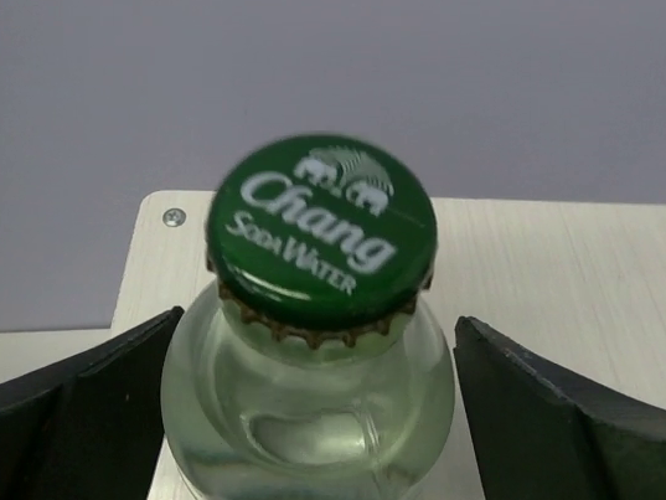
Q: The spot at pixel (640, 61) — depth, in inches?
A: Estimated at 13.3 in.
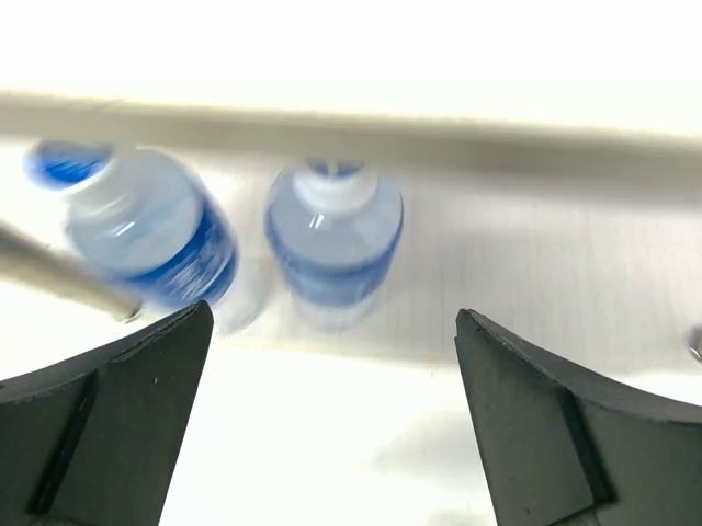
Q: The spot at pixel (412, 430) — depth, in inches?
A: Estimated at 14.7 in.
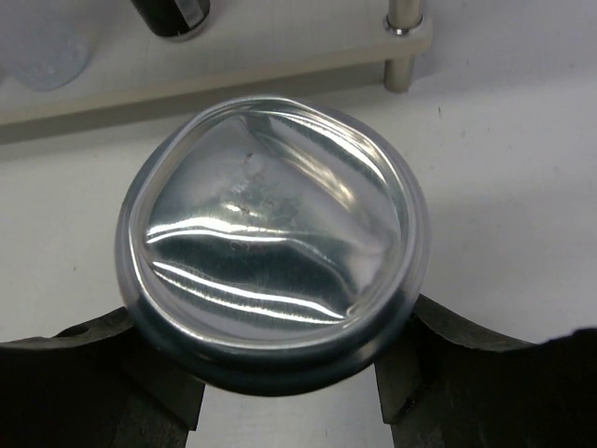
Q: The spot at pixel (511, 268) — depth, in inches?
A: Estimated at 10.2 in.
